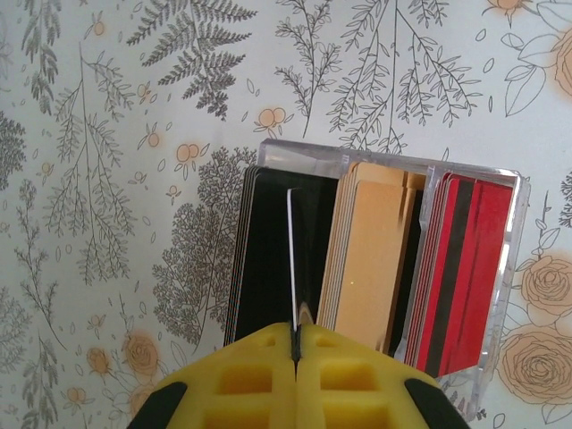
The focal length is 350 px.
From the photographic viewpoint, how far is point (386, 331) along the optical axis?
5.96 inches

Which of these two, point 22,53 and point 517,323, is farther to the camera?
point 22,53

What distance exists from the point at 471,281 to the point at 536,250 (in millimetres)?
51

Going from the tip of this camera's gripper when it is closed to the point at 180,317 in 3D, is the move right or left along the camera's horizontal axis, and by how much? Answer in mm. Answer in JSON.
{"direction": "left", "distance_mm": 73}

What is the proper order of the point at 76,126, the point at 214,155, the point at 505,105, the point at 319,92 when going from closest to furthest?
the point at 505,105, the point at 319,92, the point at 214,155, the point at 76,126

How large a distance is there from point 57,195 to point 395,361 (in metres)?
0.271

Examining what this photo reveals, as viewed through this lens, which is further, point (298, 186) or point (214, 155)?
point (214, 155)

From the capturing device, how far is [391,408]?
0.183 feet

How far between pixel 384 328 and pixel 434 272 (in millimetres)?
34

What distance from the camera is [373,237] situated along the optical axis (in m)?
0.140

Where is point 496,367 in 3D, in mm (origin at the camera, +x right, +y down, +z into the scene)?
(107, 78, 177)

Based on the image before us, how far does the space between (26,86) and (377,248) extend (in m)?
0.283

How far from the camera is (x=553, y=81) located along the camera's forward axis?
16.4cm

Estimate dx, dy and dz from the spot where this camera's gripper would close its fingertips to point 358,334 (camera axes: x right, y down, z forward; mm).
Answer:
(27, 15, 50)

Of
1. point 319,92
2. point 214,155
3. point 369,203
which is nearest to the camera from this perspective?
point 369,203

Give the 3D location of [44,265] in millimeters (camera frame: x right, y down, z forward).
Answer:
(-187, 39, 263)

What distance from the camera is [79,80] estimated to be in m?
0.244

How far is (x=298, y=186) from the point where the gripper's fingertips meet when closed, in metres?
0.063

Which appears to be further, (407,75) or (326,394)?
(407,75)

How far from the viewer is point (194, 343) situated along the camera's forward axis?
0.228 m

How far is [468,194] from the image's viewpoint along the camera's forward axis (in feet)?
0.456

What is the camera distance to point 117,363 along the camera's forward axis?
247 millimetres

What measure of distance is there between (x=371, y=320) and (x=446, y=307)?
3.2cm

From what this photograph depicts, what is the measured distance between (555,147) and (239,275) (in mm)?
161

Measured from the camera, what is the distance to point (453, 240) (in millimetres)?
140

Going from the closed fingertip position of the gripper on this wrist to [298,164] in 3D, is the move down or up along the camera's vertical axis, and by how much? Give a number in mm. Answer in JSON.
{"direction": "up", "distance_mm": 55}

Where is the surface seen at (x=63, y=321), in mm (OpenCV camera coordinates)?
(-171, 80, 260)
